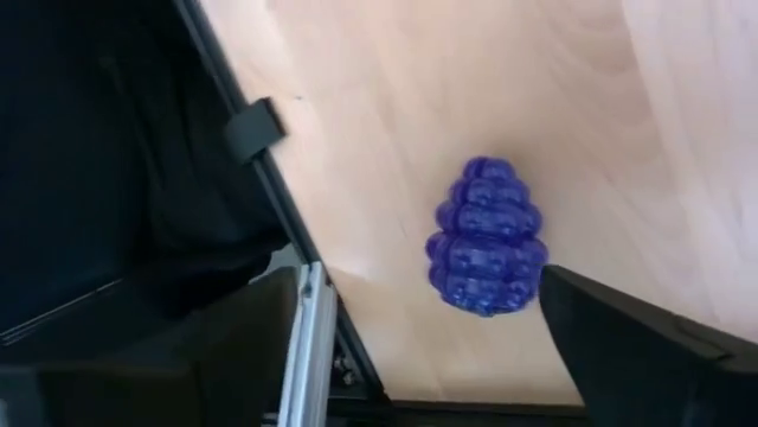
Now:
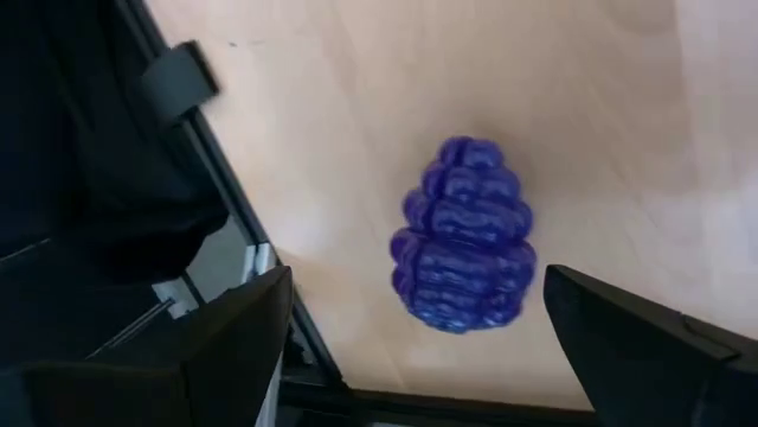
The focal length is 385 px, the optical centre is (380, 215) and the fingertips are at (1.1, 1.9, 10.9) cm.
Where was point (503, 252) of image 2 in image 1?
[518, 244]
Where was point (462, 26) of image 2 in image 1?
[476, 75]
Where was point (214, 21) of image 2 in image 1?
[285, 81]
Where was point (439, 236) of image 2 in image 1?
[465, 232]
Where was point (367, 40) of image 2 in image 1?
[405, 90]
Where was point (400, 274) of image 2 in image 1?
[435, 268]
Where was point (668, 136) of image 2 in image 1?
[643, 146]
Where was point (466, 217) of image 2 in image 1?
[485, 217]
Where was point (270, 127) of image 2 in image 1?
[326, 160]
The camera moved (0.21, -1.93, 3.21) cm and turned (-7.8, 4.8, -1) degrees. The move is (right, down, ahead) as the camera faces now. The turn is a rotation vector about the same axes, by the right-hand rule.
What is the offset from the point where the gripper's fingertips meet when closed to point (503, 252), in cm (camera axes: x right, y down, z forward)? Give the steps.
Same point in image 1: (518, 244)
Lens distortion: small
With the camera's turn undone = (518, 244) rotated by (7.8, -4.8, 1) degrees = (482, 193)
Shift in y = 193 - 252 = -59 px
Pixels from centre = 193 - 215 = -22 px
Depth = (focal length * move down - pixels from centre * move ahead) / shift = (385 * (-1.93) - (-22) * 3.21) / (-59) = (-743.05 - (-70.62)) / (-59) = -672.43 / (-59) = 11.4 cm
Right of the camera = (x - centre x) * depth / focal length = (503 - 380) * 11.4 / 385 = 3.6 cm
Down from the camera = (y - centre y) * depth / focal length = (252 - 215) * 11.4 / 385 = 1.1 cm
Offset = (right, down, depth) - fingertips = (3.6, 1.1, 11.4) - (1.1, 1.9, 10.9) = (2.5, -0.8, 0.5) cm
Would the fingertips close on that exact spot? maybe
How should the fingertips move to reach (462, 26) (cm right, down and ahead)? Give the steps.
Same point in image 1: (476, 75)
Lens distortion: small
With the camera's turn undone = (476, 75) rotated by (7.8, -4.8, 1) degrees = (450, 17)
Shift in x = 450 - 462 = -12 px
Pixels from centre = 450 - 380 = 70 px
Depth = (focal length * move right - pixels from centre * move ahead) / shift = (385 * 0.21 - 70 * 3.21) / (-12) = (80.85 - 224.7) / (-12) = -143.85 / (-12) = 12.0 cm
Right of the camera = (x - centre x) * depth / focal length = (462 - 380) * 12.0 / 385 = 2.6 cm
Down from the camera = (y - centre y) * depth / focal length = (26 - 215) * 12.0 / 385 = -5.9 cm
Offset = (right, down, depth) - fingertips = (2.6, -5.9, 12.0) - (1.1, 1.9, 10.9) = (1.5, -7.8, 1.1) cm
Would the fingertips close on that exact spot? no
